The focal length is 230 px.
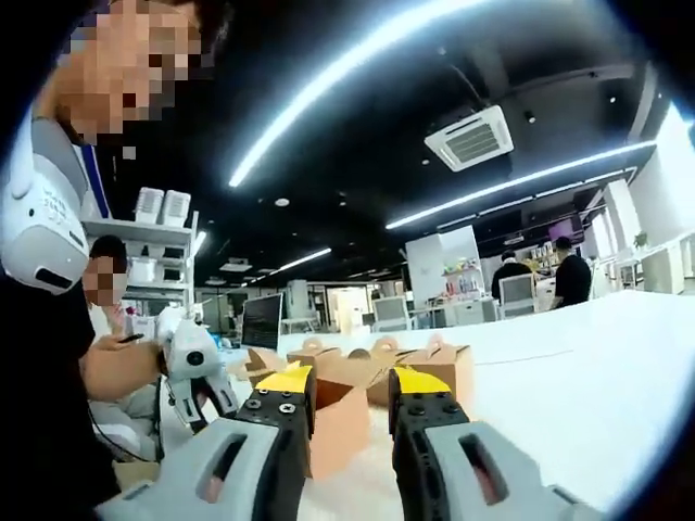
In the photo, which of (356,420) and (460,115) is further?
(460,115)

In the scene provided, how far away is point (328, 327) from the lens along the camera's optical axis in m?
5.168

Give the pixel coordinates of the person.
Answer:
[43,359]

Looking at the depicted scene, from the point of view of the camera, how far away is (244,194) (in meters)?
3.072

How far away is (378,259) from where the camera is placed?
5.538 m

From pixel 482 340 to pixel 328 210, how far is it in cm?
352.0

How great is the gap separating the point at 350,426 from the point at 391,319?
2762 millimetres

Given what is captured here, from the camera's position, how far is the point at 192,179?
95.81 inches

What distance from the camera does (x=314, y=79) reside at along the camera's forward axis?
56.19 inches

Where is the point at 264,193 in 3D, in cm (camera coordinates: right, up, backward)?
(-131.1, 102.6, -314.6)

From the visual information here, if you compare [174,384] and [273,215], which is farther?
[273,215]

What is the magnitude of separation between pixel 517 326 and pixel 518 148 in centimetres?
286.9

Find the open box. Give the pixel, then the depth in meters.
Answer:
(336, 419), 0.186 meters

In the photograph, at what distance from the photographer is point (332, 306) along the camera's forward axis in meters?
5.311

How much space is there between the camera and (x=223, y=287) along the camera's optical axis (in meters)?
5.345

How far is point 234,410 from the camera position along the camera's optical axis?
0.678ft

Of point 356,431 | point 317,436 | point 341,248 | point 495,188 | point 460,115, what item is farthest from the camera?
point 341,248

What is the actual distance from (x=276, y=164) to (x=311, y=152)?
1.604 feet

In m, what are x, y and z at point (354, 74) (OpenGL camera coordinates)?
(0.021, 1.612, -1.475)
